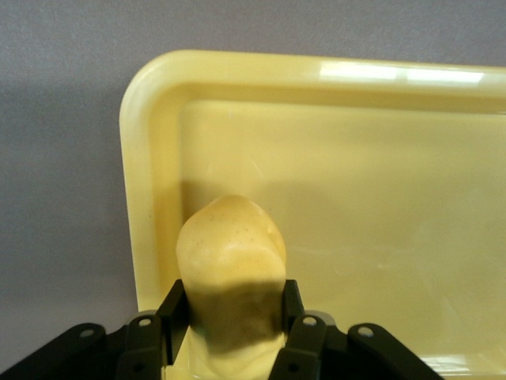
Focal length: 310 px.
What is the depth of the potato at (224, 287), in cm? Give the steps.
Actual size ≈ 4.5 cm
Endpoints: (185, 287), (283, 287)
Size in the image = 283 − 185 = 98 px
Distance from the camera = focal length × actual size / size in the image = 310 × 4.5 / 98 = 14.2 cm
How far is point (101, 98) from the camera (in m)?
0.181
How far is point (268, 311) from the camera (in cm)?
14.0
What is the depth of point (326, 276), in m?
0.228
